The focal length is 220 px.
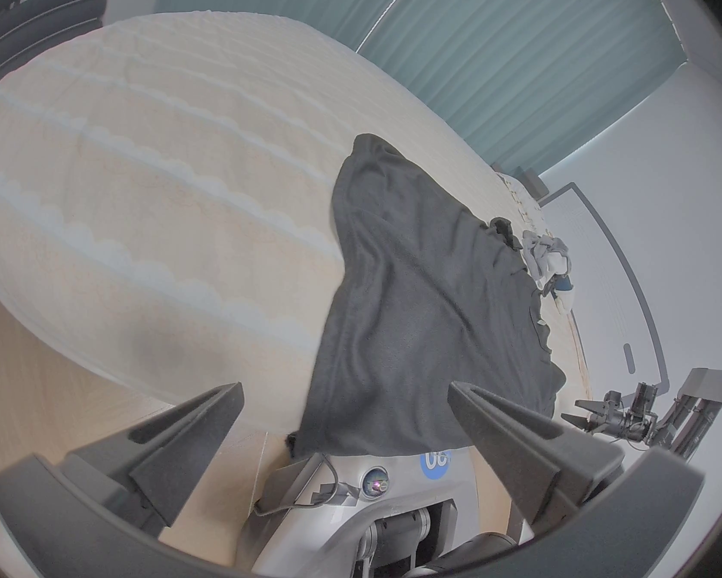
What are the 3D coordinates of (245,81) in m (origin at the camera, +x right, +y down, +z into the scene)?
(-0.142, -0.264, 0.194)

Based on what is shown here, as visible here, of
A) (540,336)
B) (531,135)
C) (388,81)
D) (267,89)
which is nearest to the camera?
(267,89)

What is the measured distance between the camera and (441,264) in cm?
25.3

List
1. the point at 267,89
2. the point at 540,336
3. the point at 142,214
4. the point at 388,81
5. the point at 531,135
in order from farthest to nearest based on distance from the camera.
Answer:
the point at 531,135 → the point at 388,81 → the point at 540,336 → the point at 267,89 → the point at 142,214

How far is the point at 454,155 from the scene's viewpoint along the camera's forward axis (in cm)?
65.4

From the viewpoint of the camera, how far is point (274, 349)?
12.4 centimetres

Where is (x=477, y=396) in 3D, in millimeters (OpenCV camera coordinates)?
(46, 42, 79)

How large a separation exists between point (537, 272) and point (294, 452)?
2.691ft

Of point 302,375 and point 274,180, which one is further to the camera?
point 274,180

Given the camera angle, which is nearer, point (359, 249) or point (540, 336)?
point (359, 249)

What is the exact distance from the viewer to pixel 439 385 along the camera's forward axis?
190mm

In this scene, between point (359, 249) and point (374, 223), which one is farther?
point (374, 223)

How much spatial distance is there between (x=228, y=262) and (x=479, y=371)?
10.56 inches

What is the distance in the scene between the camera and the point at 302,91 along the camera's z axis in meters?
0.257

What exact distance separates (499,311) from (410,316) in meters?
0.214

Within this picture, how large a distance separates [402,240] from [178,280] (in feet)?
0.645

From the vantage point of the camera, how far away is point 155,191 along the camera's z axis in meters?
0.102

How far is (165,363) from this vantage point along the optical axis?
89 millimetres

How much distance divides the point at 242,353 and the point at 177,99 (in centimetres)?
24.1

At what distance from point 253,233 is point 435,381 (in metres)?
0.189

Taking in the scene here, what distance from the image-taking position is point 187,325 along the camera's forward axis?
0.324 feet

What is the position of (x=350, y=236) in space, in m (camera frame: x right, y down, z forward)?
(-0.009, -0.045, 0.191)

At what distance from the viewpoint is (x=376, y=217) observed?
22.1 cm
